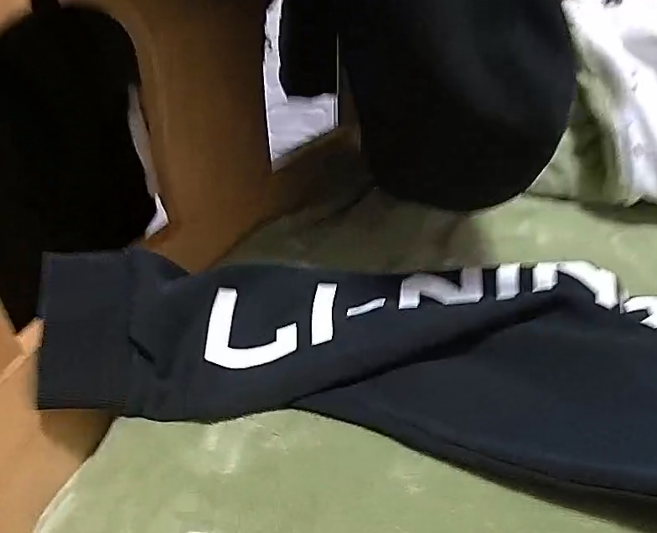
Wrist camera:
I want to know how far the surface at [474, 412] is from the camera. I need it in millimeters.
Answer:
Approximately 242 mm
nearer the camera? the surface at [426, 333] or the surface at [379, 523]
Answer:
The surface at [379, 523]
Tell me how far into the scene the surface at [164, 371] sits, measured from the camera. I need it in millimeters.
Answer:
Approximately 274 mm
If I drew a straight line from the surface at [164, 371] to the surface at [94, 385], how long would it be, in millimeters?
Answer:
Approximately 41 mm
